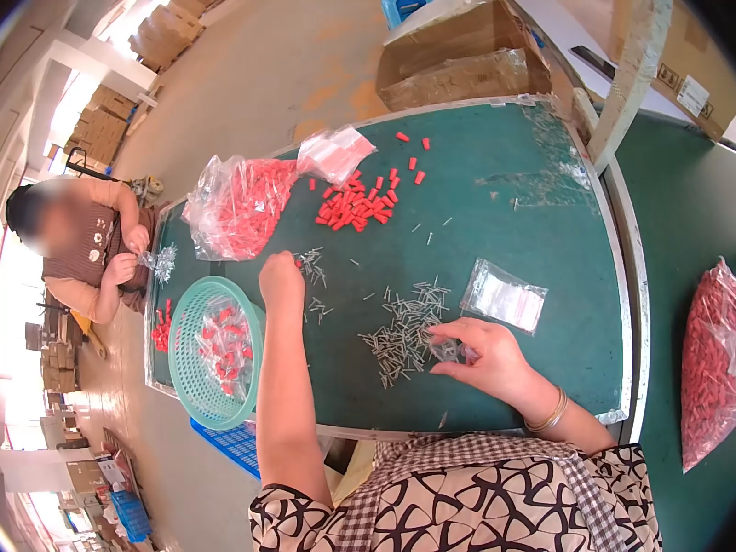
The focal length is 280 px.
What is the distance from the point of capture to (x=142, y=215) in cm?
79.0

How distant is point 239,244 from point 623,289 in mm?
705

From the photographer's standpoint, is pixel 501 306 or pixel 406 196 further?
pixel 406 196

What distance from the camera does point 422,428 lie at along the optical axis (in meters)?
0.37

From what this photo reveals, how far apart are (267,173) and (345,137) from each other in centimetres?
17.5

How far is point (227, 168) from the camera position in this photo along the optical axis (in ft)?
1.73

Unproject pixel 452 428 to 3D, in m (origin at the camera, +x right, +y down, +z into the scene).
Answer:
(0.126, 0.222, 0.358)

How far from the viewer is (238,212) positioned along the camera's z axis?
534 mm

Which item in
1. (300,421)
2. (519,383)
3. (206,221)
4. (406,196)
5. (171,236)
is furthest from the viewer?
(171,236)

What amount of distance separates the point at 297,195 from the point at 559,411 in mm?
568

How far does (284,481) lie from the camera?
0.25m

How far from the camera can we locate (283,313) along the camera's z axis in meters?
0.38

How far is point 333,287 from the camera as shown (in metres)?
0.47

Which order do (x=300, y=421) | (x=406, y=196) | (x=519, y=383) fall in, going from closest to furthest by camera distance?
(x=519, y=383) < (x=300, y=421) < (x=406, y=196)

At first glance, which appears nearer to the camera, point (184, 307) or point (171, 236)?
point (184, 307)

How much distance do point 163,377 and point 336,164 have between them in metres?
0.73

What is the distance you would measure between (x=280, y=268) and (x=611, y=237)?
0.52 metres

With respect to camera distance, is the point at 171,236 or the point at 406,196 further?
the point at 171,236

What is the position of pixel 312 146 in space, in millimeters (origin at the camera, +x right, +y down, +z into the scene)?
(-108, -260, 516)

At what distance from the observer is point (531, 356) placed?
344 millimetres

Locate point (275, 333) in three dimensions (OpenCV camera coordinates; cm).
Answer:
(-12.8, 7.9, 37.1)

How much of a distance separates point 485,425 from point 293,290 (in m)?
0.34

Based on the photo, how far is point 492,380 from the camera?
0.883 ft
